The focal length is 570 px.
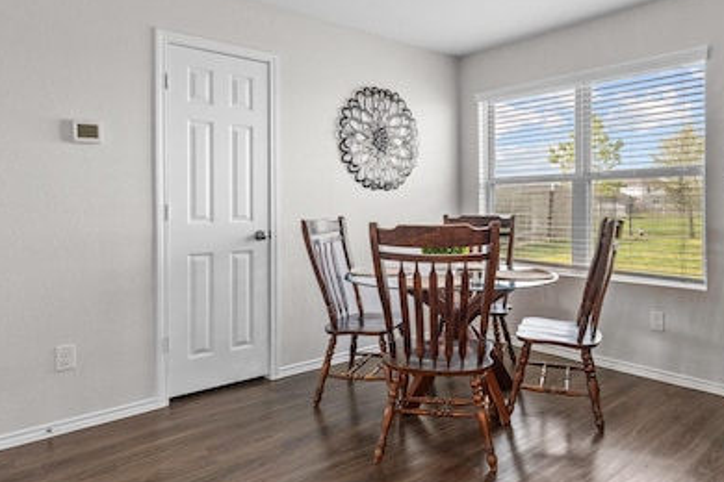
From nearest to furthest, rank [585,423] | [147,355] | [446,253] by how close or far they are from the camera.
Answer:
[446,253]
[585,423]
[147,355]

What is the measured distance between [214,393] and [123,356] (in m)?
0.58

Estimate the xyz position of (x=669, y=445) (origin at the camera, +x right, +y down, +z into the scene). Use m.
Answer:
(1.42, 0.94, 2.53)

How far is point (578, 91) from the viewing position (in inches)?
152

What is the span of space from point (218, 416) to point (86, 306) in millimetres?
879

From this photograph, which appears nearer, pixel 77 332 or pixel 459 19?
pixel 77 332

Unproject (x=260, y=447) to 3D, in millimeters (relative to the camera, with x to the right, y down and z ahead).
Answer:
(-449, 945, 2745)

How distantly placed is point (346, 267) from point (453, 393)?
1.09m

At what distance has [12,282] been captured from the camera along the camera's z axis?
9.51 feet

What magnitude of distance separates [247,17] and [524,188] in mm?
2346

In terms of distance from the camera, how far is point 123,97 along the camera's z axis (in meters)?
3.15

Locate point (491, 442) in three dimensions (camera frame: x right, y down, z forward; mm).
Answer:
(558, 852, 2420)

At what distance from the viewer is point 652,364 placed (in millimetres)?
3487

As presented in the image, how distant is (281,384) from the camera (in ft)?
12.0

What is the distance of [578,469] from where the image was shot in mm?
2350

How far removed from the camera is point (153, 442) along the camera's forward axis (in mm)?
2881

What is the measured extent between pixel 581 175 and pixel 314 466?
266cm

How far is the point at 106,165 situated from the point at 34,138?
339 mm

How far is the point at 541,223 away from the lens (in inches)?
166

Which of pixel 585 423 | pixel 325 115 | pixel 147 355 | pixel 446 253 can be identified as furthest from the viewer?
pixel 325 115

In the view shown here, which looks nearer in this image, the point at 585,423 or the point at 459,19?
the point at 585,423

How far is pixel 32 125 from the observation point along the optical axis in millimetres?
2908
